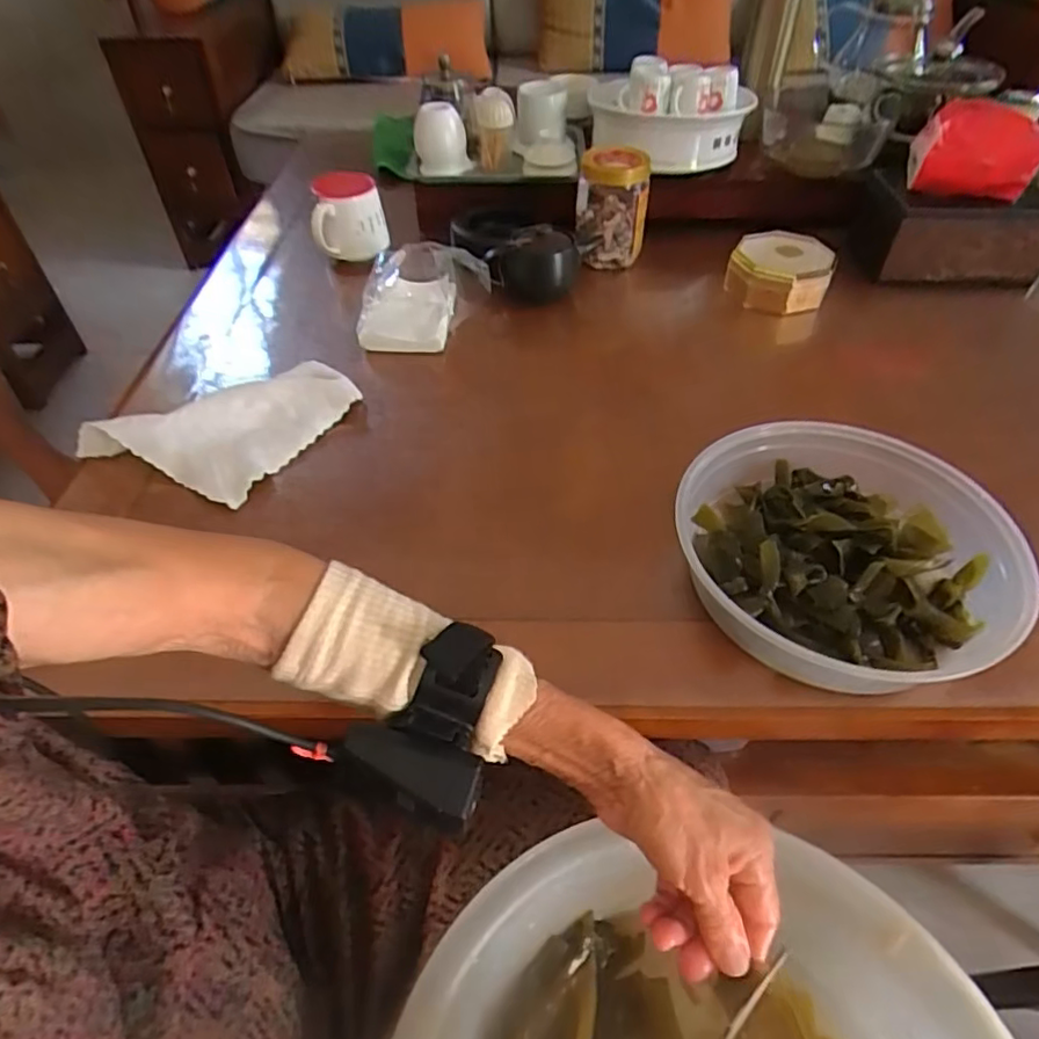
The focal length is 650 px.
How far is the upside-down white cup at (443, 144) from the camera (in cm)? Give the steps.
Opposite edges: (441, 101), (441, 177)
Actual span ≈ 10.5 cm
Span in pixels = 177 − 101 = 76 px
Depth = focal length × actual span ÷ span in pixels = 650 × 10.5 ÷ 76 = 89.8 cm
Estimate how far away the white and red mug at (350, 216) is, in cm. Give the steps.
Opposite edges: (350, 171), (350, 262)
Actual span ≈ 11.9 cm
Span in pixels = 262 − 171 = 91 px
Depth = focal length × actual span ÷ span in pixels = 650 × 11.9 ÷ 91 = 85.0 cm
